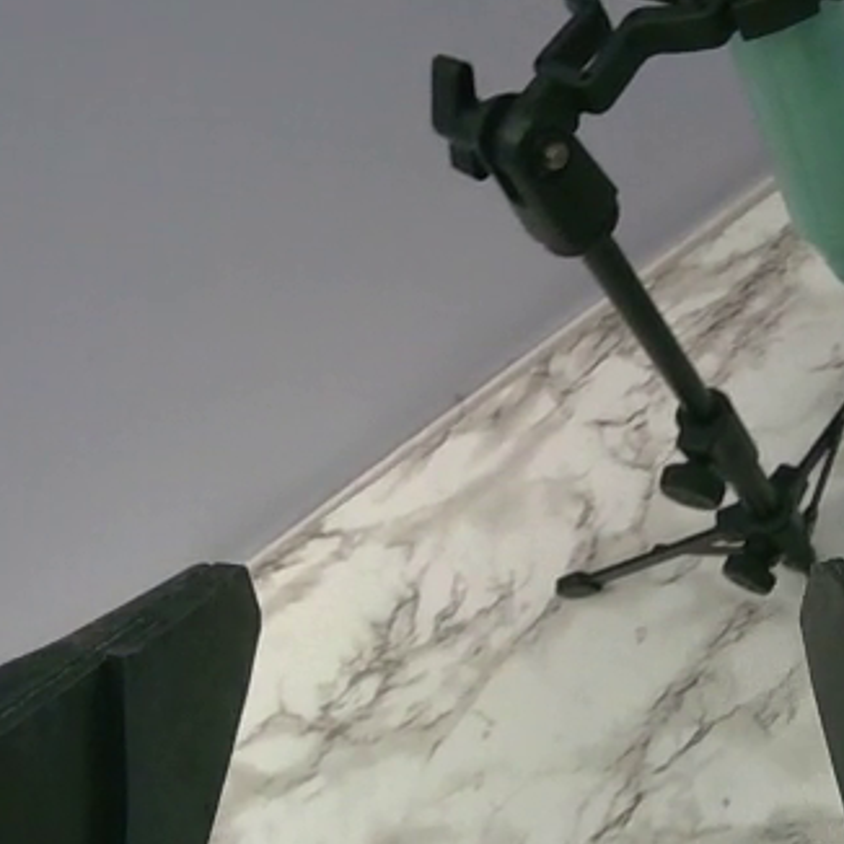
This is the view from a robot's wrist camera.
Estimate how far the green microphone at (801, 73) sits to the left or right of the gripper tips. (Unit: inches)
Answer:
2.7 in to the right.
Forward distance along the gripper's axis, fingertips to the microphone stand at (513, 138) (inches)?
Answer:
4.1 in.
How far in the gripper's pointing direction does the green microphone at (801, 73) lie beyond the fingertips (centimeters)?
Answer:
16.3 cm.
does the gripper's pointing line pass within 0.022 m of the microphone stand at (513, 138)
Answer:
Yes.
